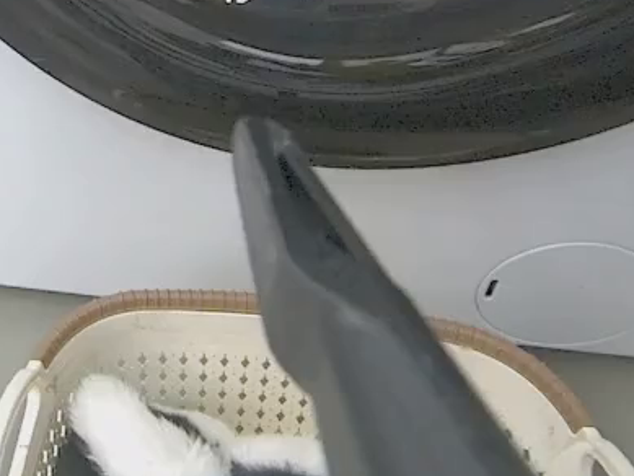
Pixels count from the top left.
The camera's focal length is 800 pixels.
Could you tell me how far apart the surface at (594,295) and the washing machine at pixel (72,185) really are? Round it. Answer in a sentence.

The distance separating the surface at (594,295) and the washing machine at pixel (72,185) is roughly 36 cm.

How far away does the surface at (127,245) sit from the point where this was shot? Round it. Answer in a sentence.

The z-distance from the camera to the surface at (127,245) is 57 cm.

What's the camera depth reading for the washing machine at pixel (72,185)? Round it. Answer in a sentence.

The washing machine at pixel (72,185) has a depth from the camera of 53 cm.

